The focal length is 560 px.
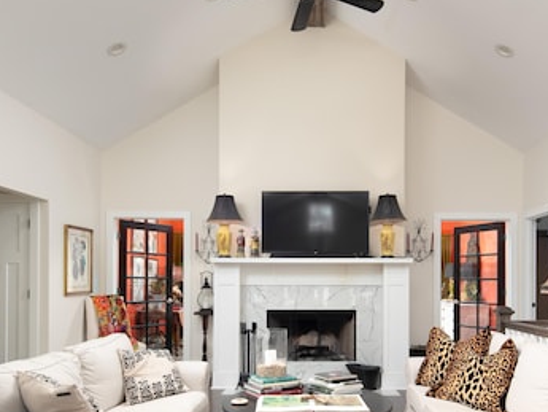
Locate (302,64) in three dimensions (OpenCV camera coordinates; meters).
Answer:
(0.33, -1.59, 6.34)

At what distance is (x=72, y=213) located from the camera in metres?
6.12

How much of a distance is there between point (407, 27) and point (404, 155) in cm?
140

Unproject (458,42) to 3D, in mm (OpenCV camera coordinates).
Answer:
(1685, -1489, 5032)

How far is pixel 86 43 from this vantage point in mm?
4790

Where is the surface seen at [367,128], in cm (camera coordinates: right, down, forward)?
(105, -86, 618)

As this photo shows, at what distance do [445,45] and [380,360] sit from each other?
3297mm

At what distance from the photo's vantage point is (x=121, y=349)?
11.8 ft

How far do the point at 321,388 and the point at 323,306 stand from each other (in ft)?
8.46

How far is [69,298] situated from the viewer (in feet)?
19.5

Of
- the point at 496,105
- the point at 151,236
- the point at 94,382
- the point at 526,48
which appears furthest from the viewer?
the point at 151,236

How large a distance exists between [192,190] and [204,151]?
487 millimetres

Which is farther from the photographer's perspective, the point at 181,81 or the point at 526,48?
the point at 181,81

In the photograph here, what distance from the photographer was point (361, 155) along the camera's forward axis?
6169 millimetres

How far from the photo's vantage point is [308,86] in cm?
630

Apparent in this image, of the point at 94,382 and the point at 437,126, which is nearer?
the point at 94,382

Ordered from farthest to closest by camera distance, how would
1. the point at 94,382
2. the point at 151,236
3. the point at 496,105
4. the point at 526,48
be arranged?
the point at 151,236 > the point at 496,105 > the point at 526,48 > the point at 94,382

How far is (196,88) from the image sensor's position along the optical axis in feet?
22.2

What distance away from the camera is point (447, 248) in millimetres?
7388

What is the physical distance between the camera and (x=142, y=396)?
3.37 meters

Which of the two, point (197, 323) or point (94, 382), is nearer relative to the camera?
point (94, 382)

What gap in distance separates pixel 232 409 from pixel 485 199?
4606 millimetres

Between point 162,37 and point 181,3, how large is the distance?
43 cm
